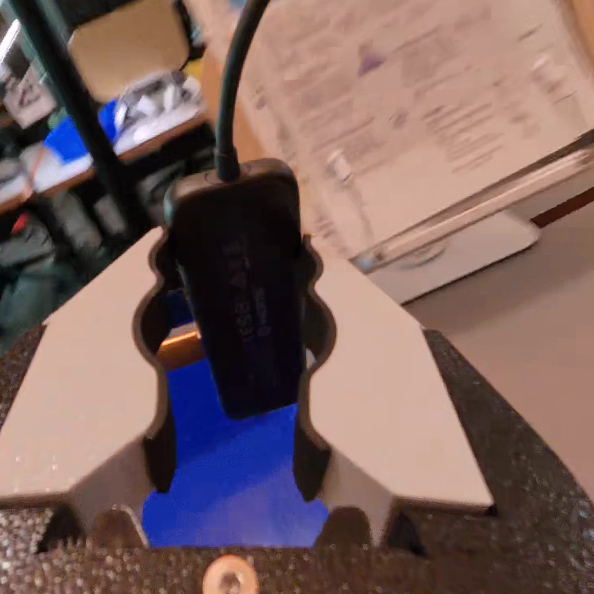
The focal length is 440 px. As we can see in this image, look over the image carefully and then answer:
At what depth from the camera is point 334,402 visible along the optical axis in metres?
0.080

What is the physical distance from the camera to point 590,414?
1.159 feet

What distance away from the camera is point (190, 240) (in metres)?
0.124

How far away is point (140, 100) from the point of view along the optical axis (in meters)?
1.593

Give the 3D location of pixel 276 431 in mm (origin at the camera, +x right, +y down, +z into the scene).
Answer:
(-25, 118, 402)

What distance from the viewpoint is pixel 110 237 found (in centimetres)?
186.3

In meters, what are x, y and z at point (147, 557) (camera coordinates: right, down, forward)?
(-0.019, 0.031, 0.051)

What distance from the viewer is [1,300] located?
7.865ft

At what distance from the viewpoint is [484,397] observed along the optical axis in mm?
85

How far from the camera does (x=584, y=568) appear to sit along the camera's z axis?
63 millimetres

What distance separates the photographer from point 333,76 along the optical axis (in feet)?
1.220

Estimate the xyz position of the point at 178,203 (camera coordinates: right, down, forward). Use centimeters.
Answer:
(-3.5, -2.7, 11.8)
